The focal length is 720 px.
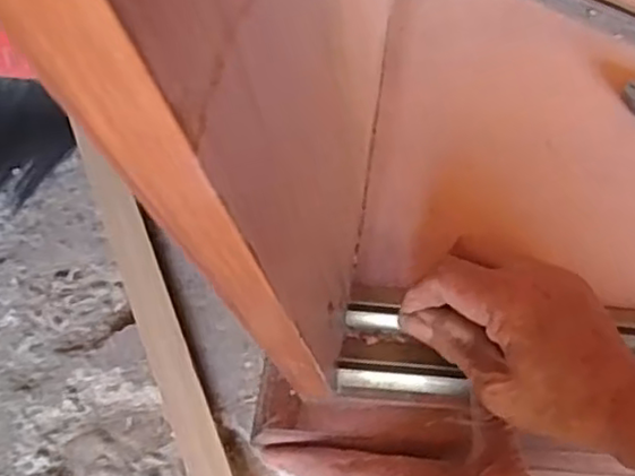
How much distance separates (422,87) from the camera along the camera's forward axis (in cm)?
47.9

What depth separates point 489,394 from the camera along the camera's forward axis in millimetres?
353

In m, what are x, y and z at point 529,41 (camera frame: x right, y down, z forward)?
(0.150, -0.138, 0.481)

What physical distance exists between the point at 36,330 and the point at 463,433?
13.98 inches

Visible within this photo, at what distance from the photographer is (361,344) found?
1.379 ft

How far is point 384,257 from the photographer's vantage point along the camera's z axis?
17.24 inches

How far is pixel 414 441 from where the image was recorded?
1.343 feet

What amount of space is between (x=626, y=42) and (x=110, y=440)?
0.468 meters

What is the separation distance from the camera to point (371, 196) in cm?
45.3

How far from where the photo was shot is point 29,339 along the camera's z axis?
0.602 m

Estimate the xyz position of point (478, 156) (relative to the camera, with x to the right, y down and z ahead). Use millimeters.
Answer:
(107, -54, 456)

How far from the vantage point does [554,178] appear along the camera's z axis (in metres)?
0.441

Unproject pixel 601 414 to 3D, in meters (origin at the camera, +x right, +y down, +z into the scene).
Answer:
(0.136, 0.083, 0.325)

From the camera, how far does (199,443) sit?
0.536 metres
